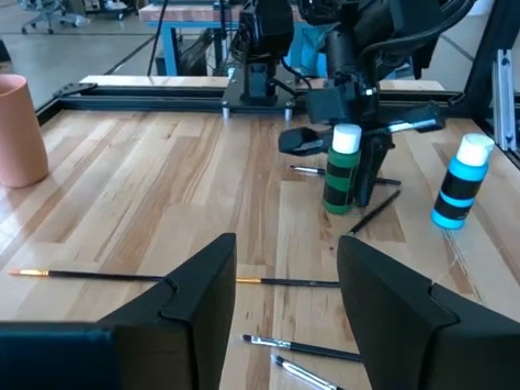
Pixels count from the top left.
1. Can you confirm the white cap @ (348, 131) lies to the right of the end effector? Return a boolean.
true
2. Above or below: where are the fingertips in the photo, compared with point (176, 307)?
In the photo, the fingertips are above point (176, 307).
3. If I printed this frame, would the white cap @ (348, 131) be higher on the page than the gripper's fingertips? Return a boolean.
True.
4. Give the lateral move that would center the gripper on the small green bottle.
Around 7.8 cm right.
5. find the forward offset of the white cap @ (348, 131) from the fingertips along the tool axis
Estimated 26.2 cm.
